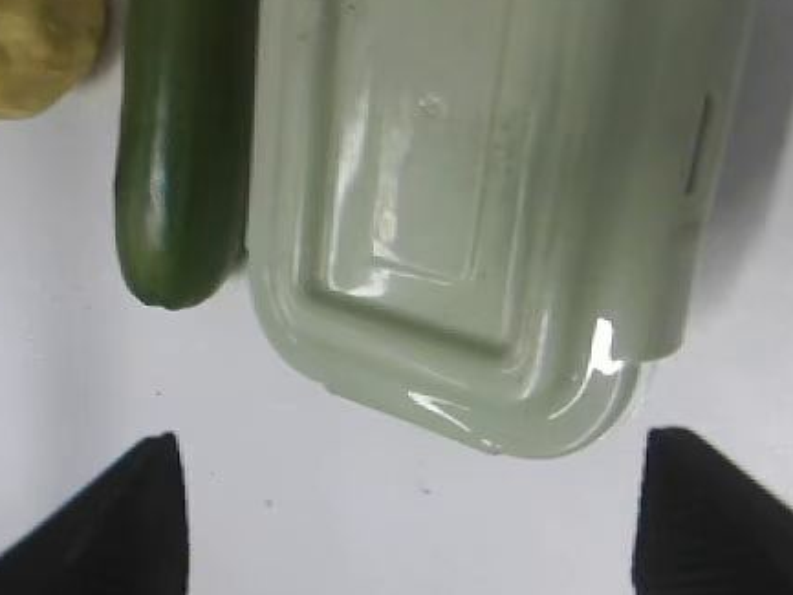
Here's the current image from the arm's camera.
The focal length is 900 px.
Suppose the cucumber is pushed on its left side, camera view. Does it slide toward the lid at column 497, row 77? Answer: Yes
If the cucumber tows the lid behind it, which way is the pair heading in the image, right or left? Answer: Left
If a torch held at the camera lights two identical objects, which ends up lit more weakly, the cucumber or the lid? Answer: The cucumber
